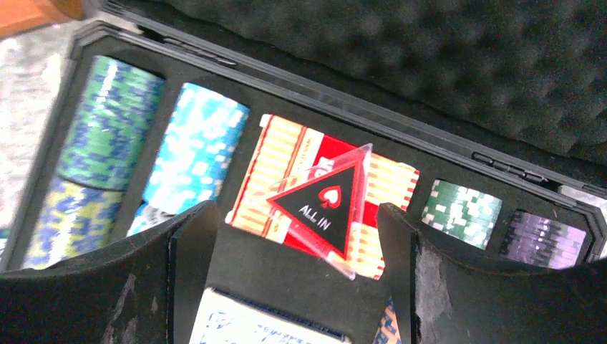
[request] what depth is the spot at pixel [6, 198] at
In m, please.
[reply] About 0.231 m
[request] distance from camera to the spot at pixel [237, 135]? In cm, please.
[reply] About 17.4 cm
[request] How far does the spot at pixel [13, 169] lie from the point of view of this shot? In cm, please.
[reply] About 23.0 cm
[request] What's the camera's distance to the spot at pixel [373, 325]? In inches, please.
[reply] About 7.2 in
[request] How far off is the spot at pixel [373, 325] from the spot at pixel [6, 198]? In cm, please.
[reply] About 27.9 cm
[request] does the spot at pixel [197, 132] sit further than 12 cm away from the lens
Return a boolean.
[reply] True
